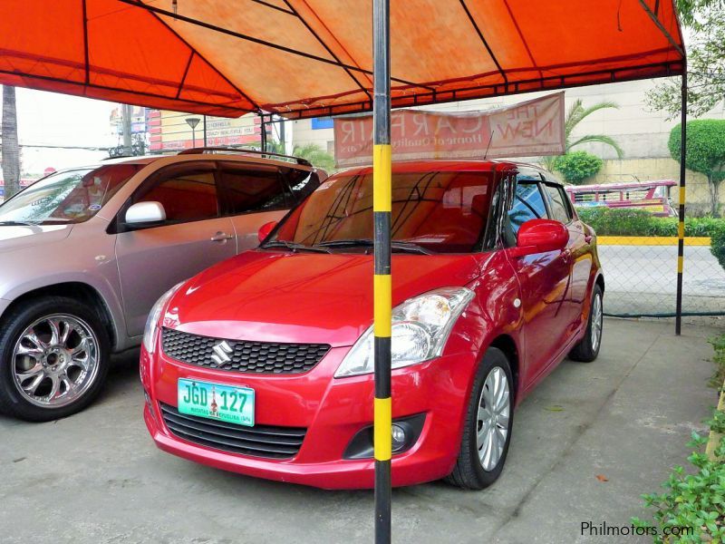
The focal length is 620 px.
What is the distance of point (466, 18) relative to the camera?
231 inches

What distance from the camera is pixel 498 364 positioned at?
2.90 m

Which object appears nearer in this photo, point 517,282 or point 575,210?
point 517,282

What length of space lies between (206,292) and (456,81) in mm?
4887

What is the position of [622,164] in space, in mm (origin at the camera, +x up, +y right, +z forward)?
(5365, 12971, 30750)

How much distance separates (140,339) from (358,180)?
1.91m

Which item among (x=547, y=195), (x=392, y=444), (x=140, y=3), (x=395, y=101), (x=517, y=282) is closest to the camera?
(x=392, y=444)

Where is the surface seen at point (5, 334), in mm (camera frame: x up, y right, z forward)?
(-364, -2092, 3611)

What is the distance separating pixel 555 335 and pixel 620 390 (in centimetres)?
99

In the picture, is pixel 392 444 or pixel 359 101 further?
pixel 359 101

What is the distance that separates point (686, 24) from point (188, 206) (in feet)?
20.5

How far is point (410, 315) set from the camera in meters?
2.62

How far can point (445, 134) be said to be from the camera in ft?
26.2

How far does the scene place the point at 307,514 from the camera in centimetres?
271

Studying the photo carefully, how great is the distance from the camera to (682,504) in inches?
73.8

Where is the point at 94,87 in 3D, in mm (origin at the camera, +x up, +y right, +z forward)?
(2063, -2996, 6887)

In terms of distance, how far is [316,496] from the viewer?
9.37 ft

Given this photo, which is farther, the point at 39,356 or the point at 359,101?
the point at 359,101

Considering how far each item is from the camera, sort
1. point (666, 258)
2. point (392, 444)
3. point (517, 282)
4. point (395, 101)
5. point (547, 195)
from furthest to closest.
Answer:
point (666, 258), point (395, 101), point (547, 195), point (517, 282), point (392, 444)

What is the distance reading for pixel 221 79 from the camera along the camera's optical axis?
7.62 m

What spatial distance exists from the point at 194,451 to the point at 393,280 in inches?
46.2

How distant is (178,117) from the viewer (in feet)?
185

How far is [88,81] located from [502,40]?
4.42m
